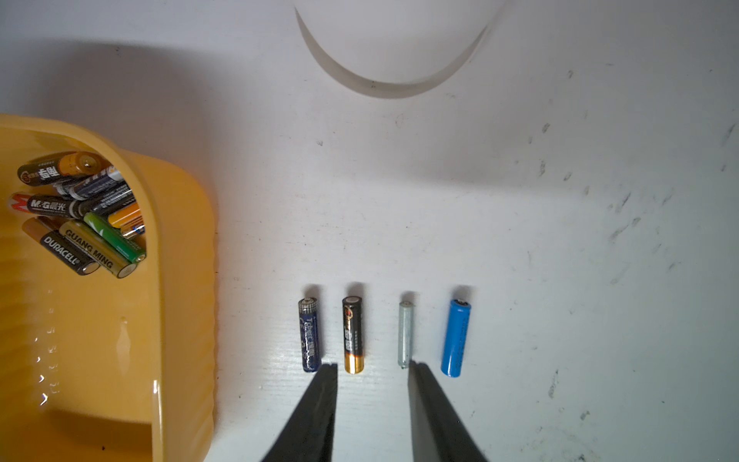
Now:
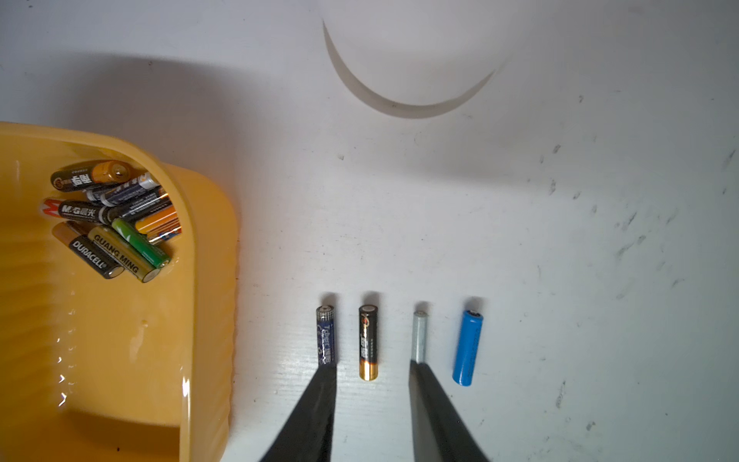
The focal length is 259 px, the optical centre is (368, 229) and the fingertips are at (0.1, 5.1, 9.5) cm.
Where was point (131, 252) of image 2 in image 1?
[104, 247]
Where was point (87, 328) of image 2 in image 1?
[65, 327]
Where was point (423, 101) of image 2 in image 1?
[404, 78]
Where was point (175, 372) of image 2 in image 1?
[151, 370]
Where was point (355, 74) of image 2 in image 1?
[330, 54]
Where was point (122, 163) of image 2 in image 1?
[91, 154]
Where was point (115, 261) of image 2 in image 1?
[88, 256]
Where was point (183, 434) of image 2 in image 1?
[155, 432]
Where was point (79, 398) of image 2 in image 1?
[62, 398]
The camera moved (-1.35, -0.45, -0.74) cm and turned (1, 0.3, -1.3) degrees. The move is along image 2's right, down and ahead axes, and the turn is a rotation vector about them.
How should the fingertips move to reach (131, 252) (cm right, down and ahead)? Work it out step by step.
Same point in image 1: (104, 247)
Lens distortion: small
Without the rotation = (104, 247) rotated by (-1, -0.3, 1.3) degrees = (101, 246)
Shift in x = 101 - 131 = -30 px
Pixels from centre = 101 - 368 = -267 px
Depth = (focal length * move right - pixels from centre * move ahead) / shift = (259 * (-1.35) - (-267) * (-0.74)) / (-30) = (-349.65 - 197.58) / (-30) = -547.23 / (-30) = 18.2 cm
Right of the camera = (x - centre x) * depth / focal length = (131 - 368) * 18.2 / 259 = -16.7 cm
Down from the camera = (y - centre y) * depth / focal length = (252 - 229) * 18.2 / 259 = 1.6 cm
From the fingertips = (right, down, depth) - fingertips = (-16.7, 1.6, 18.2) - (0.1, 5.1, 9.5) = (-16.8, -3.5, 8.7) cm
Would the fingertips close on that exact spot? no
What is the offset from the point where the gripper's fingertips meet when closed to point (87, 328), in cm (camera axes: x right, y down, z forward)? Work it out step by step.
Same point in image 1: (65, 327)
Lens distortion: small
Without the rotation = (65, 327) rotated by (-1, -0.3, 1.3) degrees = (58, 326)
Shift in x = 58 - 87 = -29 px
Pixels from centre = 58 - 368 = -310 px
Depth = (focal length * move right - pixels from centre * move ahead) / shift = (259 * (-1.35) - (-310) * (-0.74)) / (-29) = (-349.65 - 229.4) / (-29) = -579.05 / (-29) = 20.0 cm
Right of the camera: about -21.8 cm
Down from the camera: about 7.2 cm
From the fingertips = (right, down, depth) - fingertips = (-21.8, 7.2, 20.0) - (0.1, 5.1, 9.5) = (-21.9, 2.1, 10.5) cm
Would the fingertips close on that exact spot? no
